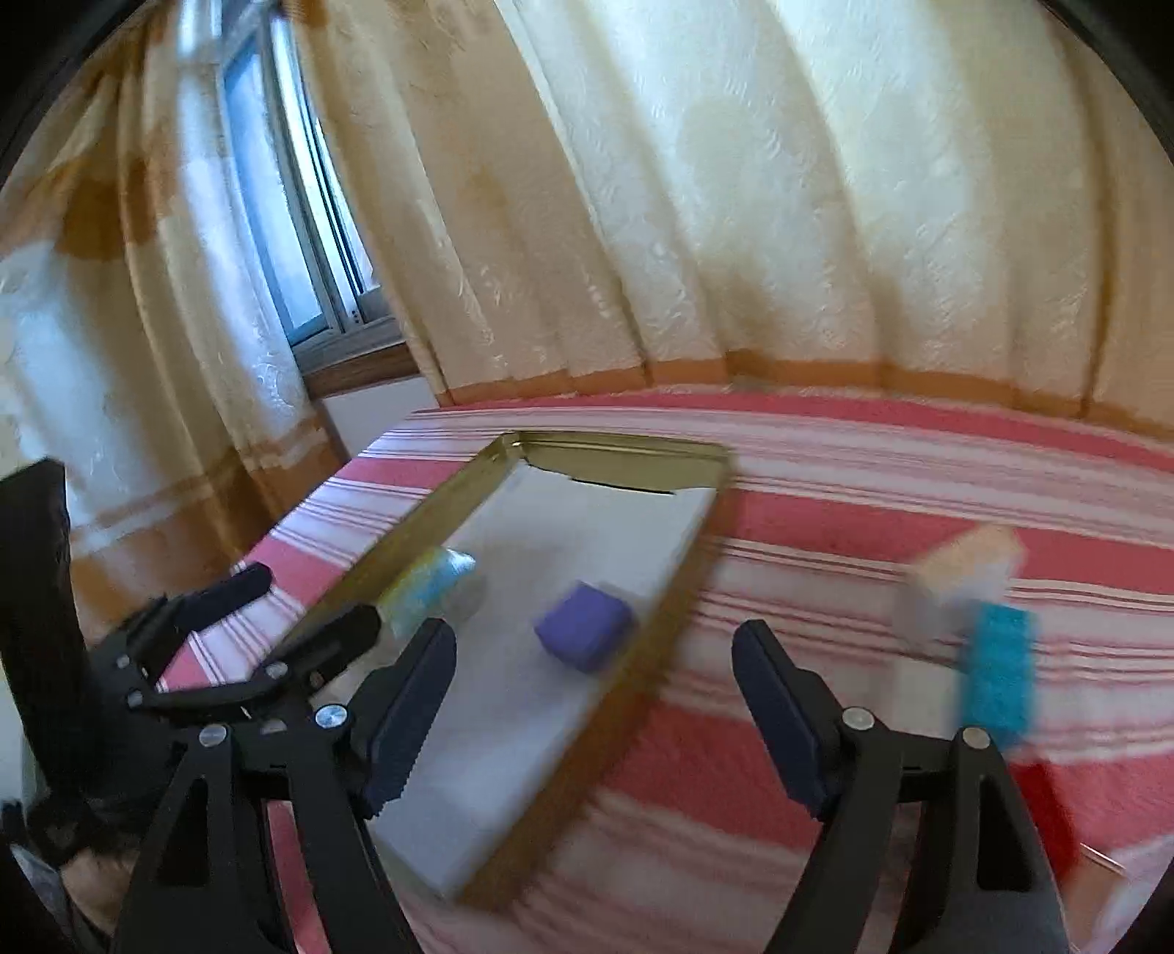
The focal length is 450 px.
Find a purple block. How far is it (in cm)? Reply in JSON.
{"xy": [588, 624], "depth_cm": 22.3}
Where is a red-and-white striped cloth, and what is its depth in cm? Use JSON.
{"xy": [687, 853], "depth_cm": 13.8}
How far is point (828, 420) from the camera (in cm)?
36.6
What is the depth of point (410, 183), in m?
0.390
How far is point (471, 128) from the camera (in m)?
0.335
